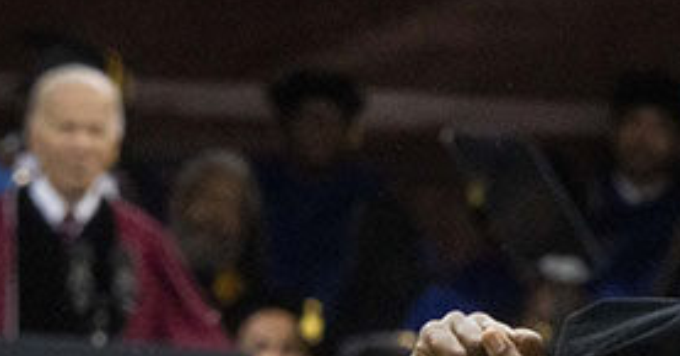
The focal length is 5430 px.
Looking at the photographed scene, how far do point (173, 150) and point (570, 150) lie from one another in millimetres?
1422

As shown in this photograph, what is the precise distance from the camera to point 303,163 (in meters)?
18.3

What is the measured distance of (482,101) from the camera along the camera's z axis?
19599mm

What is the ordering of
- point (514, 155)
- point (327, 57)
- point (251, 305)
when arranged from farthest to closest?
point (327, 57)
point (251, 305)
point (514, 155)

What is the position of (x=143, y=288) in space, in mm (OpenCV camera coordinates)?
(-504, 284, 13965)

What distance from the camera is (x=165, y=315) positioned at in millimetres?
14081

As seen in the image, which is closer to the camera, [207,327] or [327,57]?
[207,327]

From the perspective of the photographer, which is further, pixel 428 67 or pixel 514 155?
pixel 428 67

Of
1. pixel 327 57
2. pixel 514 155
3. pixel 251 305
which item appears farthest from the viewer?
pixel 327 57

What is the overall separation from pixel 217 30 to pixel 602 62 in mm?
1394

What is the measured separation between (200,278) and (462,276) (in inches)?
58.8

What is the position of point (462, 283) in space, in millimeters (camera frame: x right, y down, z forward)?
(404, 348, 17873)

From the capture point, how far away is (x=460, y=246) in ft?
64.9

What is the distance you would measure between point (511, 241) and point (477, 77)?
6.25 m

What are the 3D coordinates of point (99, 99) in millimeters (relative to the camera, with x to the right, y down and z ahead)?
(-586, -191, 13256)

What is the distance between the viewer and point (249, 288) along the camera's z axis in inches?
654

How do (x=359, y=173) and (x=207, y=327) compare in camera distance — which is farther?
(x=359, y=173)

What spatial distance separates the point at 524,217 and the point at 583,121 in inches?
243

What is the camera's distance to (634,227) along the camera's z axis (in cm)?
1793

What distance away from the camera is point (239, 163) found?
671 inches

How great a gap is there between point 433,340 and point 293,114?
13825 mm

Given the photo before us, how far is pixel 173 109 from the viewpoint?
1947cm

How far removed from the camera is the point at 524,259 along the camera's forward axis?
1338cm
